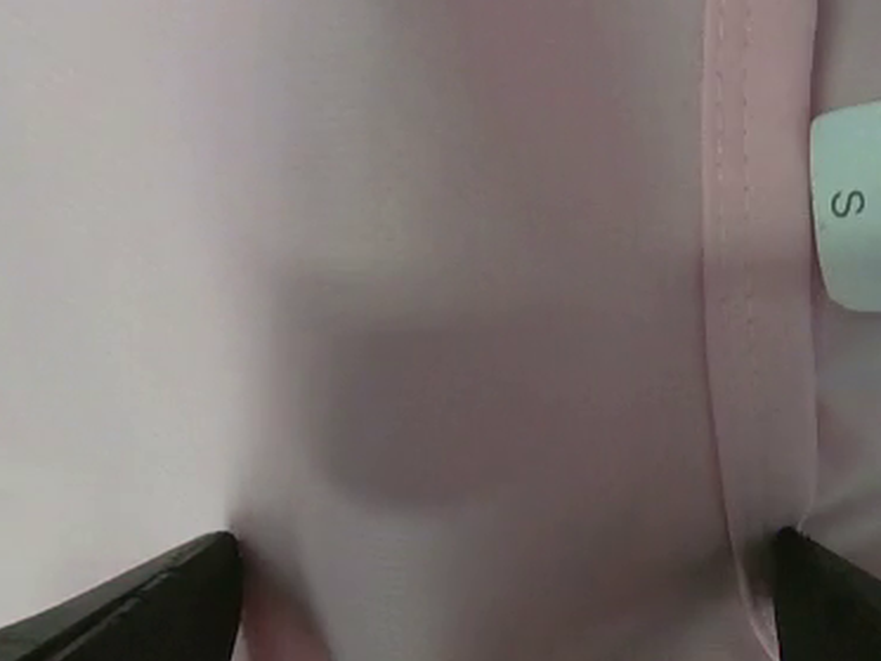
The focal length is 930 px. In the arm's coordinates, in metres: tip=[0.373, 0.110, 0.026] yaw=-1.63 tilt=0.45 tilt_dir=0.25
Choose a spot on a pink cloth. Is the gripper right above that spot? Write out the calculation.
Pink cloth: at (341, 220)
Where the gripper would land: (503, 557)
Gap right in the picture ≈ -0.021 m
Gap up in the picture ≈ 0.054 m
Picture right, in the arm's axes = (cos(yaw), sin(yaw)) = (cos(-1.63), sin(-1.63)) = (-0.059, -0.998)
Picture up, in the arm's axes = (-sin(yaw), cos(yaw)) = (0.998, -0.059)
Move = gap right × picture right + gap up × picture up = -0.021 × (-0.059, -0.998) + 0.054 × (0.998, -0.059) = (0.055, 0.018) m
Goal = tip + move = (0.373, 0.110) + (0.055, 0.018) = (0.428, 0.128) m
Length of the move = √(0.055² + 0.018²) = 0.058 m
Lined up (within 0.02 m)? 0.058 ≥ 0.02, so no
